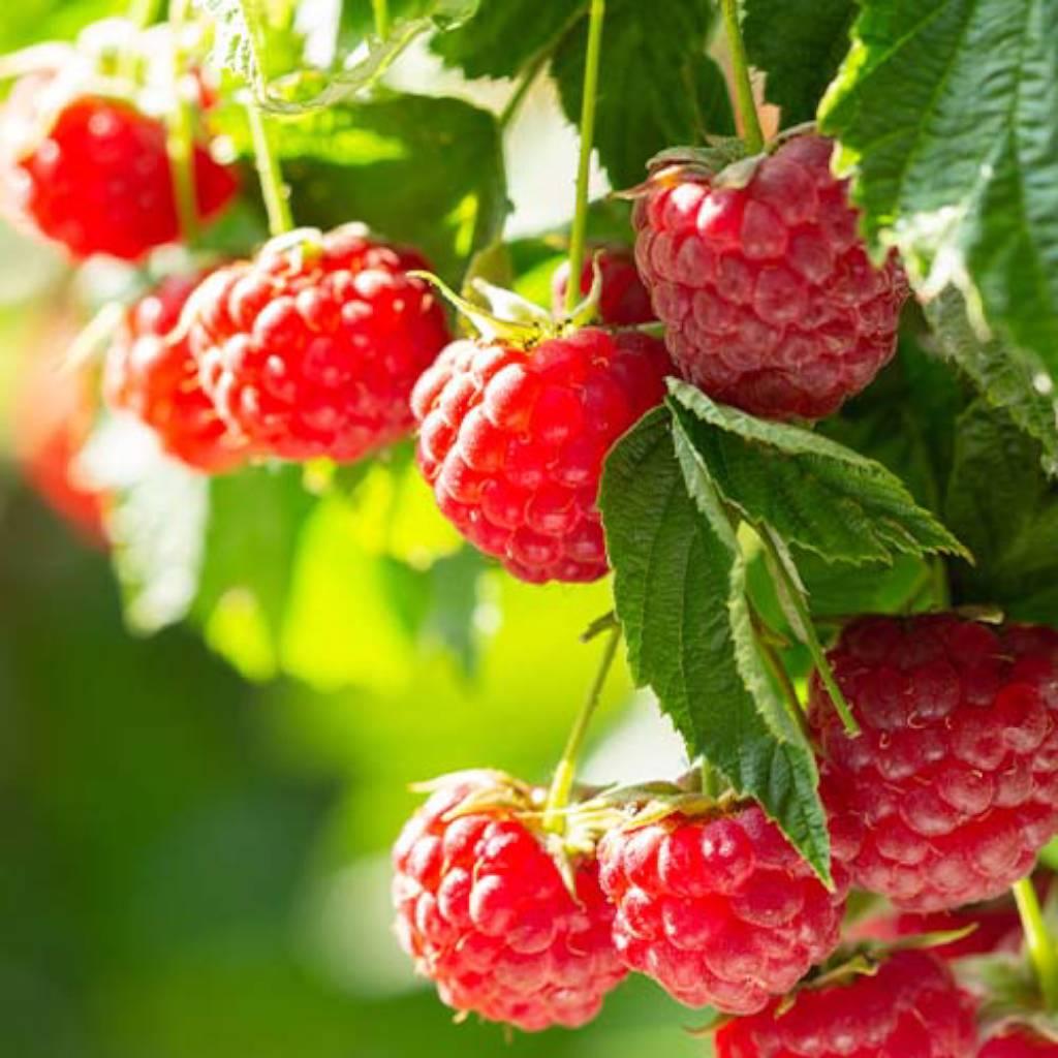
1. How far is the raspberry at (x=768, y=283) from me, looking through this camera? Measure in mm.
289 millimeters
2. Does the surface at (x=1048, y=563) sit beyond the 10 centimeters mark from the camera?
Yep
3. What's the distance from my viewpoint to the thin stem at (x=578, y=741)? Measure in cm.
32 centimeters
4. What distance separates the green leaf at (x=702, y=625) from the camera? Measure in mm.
296 millimeters
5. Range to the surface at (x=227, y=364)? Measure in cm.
35 centimeters
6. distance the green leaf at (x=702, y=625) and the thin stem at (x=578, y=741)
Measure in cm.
3 centimeters
